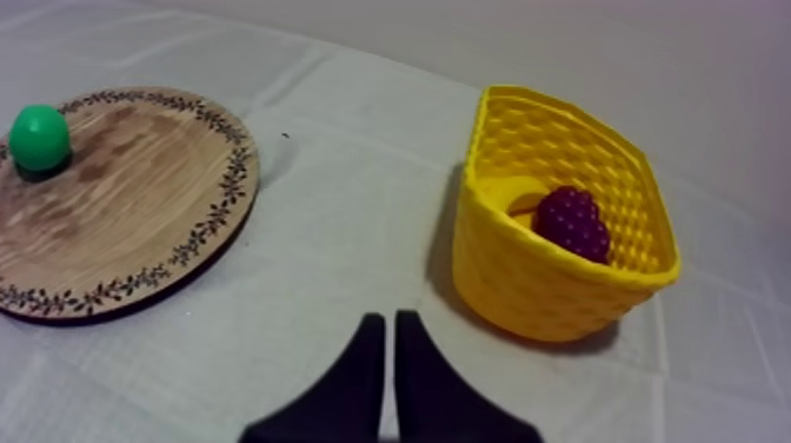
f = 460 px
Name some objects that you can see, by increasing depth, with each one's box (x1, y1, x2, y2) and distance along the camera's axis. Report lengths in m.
1. green ball: [9, 105, 71, 172], 0.296 m
2. round wooden board: [0, 87, 259, 322], 0.354 m
3. purple toy berry: [534, 186, 610, 264], 0.393 m
4. yellow basket: [453, 86, 680, 342], 0.447 m

